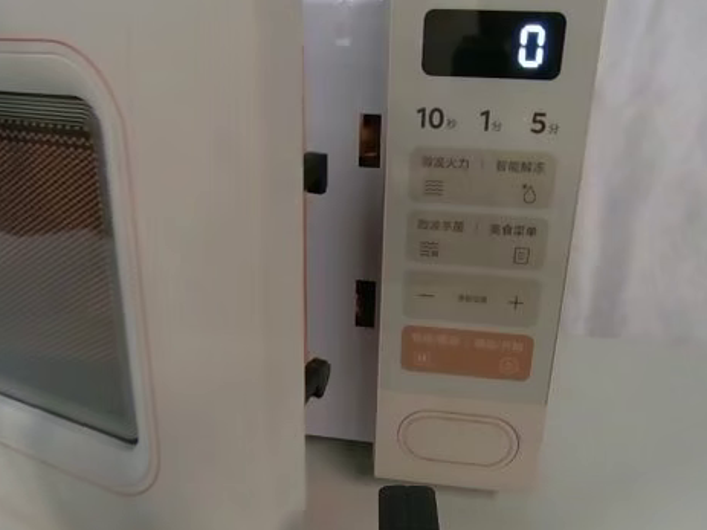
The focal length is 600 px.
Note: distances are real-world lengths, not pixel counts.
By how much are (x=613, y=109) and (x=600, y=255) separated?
0.448ft

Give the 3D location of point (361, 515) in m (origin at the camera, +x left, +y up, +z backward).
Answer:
(-0.004, -0.124, -0.292)

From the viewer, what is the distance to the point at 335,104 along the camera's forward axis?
0.808 ft

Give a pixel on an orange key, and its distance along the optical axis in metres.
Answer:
[469, 353], 0.268 metres

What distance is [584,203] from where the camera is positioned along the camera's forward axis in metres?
0.560

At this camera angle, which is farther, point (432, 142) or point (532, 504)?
point (532, 504)

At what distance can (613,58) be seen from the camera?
0.510m

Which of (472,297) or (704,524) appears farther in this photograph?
(704,524)

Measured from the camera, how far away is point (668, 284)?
0.562 m

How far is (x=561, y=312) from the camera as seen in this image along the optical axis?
0.256m

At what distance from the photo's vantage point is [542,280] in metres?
0.252

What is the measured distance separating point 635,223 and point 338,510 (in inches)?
16.09

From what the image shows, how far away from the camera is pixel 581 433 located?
36.1 cm

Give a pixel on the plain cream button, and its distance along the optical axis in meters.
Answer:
(461, 442), 0.284 meters

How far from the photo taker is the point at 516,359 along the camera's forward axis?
265 mm

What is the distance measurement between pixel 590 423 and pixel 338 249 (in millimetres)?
213

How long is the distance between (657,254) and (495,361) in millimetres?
369

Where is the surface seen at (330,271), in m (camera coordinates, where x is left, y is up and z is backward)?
(0.010, -0.003, -0.280)
